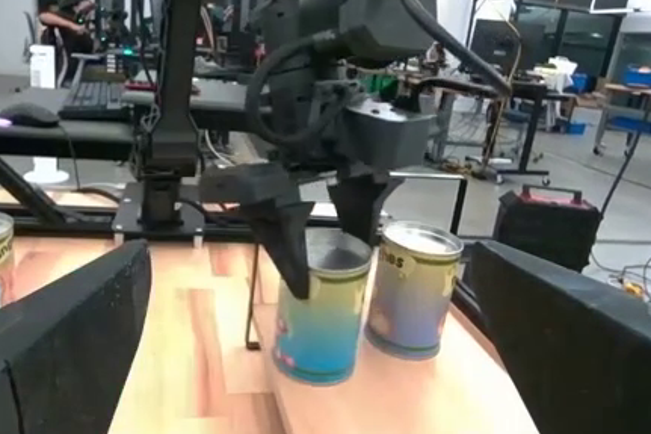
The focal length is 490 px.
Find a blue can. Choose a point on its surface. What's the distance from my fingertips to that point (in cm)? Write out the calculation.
Where the fingertips would meet: at (320, 256), depth ≈ 10.9 cm
Blue can: at (317, 322), depth ≈ 35.8 cm
Ahead = object depth − fingertip depth = 35.8 − 10.9 = 24.9 cm
Right of the fingertips ≈ 2.3 cm
Down from the fingertips ≈ 9.1 cm
Total distance = √(ahead² + right² + down²) = √(24.9² + 2.3² + 9.1²) = 26.6 cm
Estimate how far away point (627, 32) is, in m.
4.874
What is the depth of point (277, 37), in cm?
33.9
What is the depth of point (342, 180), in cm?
39.8
